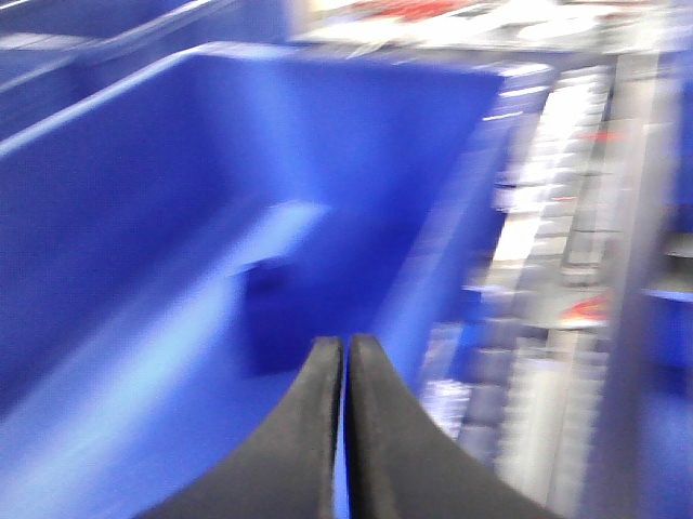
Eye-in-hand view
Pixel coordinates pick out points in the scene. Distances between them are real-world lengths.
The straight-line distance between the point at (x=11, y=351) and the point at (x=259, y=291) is 208 millimetres.
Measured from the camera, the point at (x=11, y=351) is 419 millimetres away.
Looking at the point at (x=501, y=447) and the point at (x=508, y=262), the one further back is the point at (x=508, y=262).
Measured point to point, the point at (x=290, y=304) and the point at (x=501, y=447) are 173 millimetres apart.
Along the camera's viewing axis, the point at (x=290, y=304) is 380 millimetres out.
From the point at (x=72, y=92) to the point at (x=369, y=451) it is 644 millimetres.
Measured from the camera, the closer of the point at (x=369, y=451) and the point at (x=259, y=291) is the point at (x=369, y=451).
